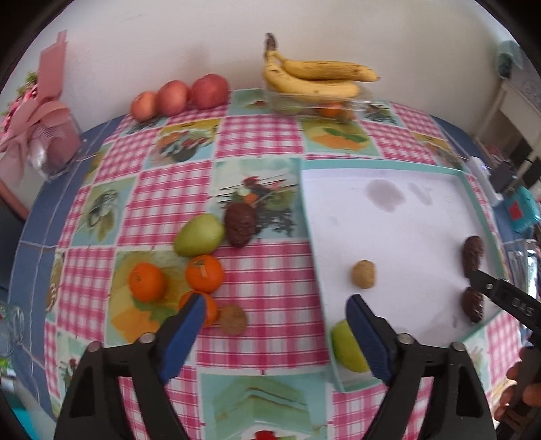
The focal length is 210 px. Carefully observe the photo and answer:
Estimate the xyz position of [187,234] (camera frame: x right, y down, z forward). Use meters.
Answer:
(-0.079, -0.004, 0.179)

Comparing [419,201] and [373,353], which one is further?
[419,201]

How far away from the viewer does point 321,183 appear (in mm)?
238

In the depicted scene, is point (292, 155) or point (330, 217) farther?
point (292, 155)

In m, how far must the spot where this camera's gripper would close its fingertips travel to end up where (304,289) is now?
0.07

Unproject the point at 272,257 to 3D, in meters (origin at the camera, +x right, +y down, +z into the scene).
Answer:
(-0.001, 0.019, 0.204)

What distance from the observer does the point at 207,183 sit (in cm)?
24.6

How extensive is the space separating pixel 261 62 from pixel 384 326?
48.3 centimetres

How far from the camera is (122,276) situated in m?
0.19

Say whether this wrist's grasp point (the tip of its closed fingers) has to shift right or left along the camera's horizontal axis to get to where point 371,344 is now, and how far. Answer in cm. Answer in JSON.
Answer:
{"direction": "right", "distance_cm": 4.2}

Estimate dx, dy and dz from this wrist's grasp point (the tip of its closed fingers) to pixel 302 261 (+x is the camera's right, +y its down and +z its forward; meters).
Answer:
(0.028, -0.012, 0.072)

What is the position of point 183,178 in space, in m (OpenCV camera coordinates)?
(-0.121, -0.080, 0.251)

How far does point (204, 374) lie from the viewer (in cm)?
15.2

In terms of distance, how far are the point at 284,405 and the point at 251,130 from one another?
1.148 ft

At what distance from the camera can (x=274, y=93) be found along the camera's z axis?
0.26m

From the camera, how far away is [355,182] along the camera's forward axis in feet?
0.79

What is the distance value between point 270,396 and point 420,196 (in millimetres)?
300

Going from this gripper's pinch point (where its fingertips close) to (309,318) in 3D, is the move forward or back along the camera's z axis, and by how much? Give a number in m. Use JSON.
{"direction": "forward", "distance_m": 0.048}

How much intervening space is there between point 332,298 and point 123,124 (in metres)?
0.56

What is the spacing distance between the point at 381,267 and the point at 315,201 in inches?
4.04

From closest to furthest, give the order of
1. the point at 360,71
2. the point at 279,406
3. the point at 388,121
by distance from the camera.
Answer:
the point at 279,406 → the point at 360,71 → the point at 388,121

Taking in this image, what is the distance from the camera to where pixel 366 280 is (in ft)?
0.56

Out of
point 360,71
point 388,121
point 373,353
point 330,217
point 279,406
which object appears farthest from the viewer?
point 388,121

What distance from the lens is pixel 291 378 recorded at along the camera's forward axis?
0.15 m

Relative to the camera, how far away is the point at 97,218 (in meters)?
0.23

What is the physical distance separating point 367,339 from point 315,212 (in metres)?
0.16

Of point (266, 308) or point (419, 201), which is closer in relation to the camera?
point (266, 308)
